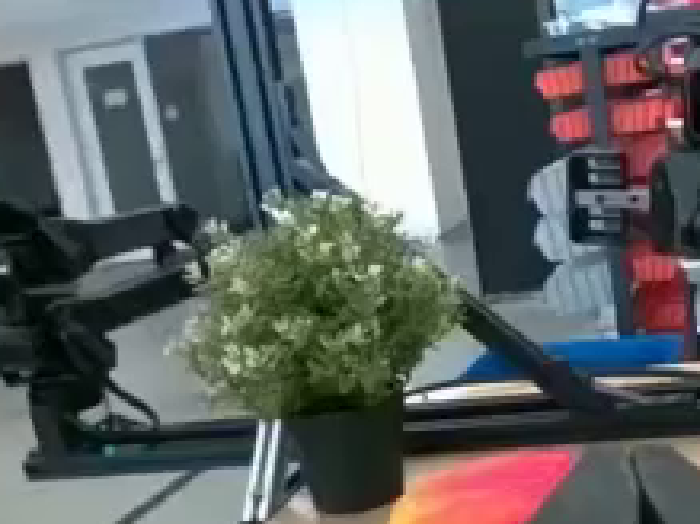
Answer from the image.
Q1. Camera-to-pixel x=334, y=20 range? Answer in a sentence.
A1. From where the picture was taken, pixel x=334, y=20 is about 5.06 m away.

Q2. What distance separates pixel x=337, y=257 from pixel x=557, y=429? Answer in a sentence.
A2. Measured point to point, pixel x=337, y=257 and pixel x=557, y=429 are 0.23 m apart.

Q3. Camera distance of pixel x=631, y=103? Answer in a sentence.
A3. The camera depth at pixel x=631, y=103 is 2.61 m.

Q4. What depth does the camera see pixel x=596, y=222 at? Answer in a sentence.
A4. From the lens, pixel x=596, y=222 is about 0.63 m away.

Q5. i need the depth for pixel x=557, y=429
Answer in a sentence.
A5. Judging by eye, pixel x=557, y=429 is 0.76 m from the camera.

Q6. So how far away from us is pixel x=592, y=23 in this picture? Answer in a sentence.
A6. The camera is separated from pixel x=592, y=23 by 2.65 m.

